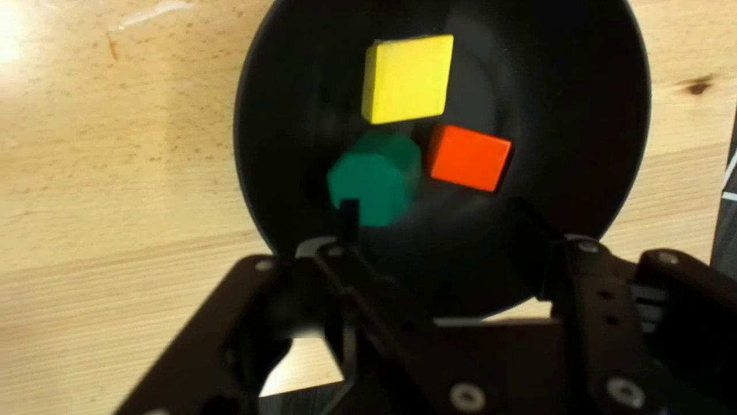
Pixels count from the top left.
Looking through the camera, the spot at 390,71 is about 18.0 cm away.
Between the spot at 358,280 and the yellow cube at pixel 409,80, the lens is nearest to the spot at 358,280.
In this image, the depth of the spot at 444,355 is roughly 7.4 cm.
Straight-line distance, the spot at 231,195 to the yellow cube at pixel 409,80: 11.8 cm.
In camera coordinates, the spot at 460,237 has a depth of 24.1 cm.
In camera coordinates, the spot at 26,329 has a depth of 25.0 cm.
Looking through the camera, the spot at 231,195 is about 23.5 cm away.
